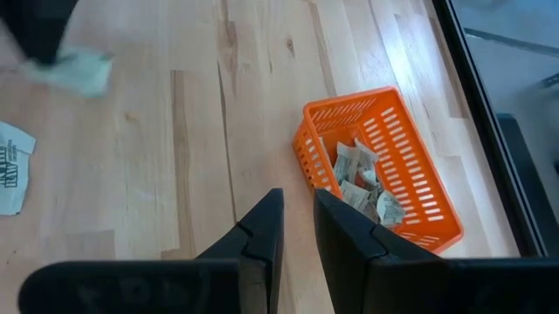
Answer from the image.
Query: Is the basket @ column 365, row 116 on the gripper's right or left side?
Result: right
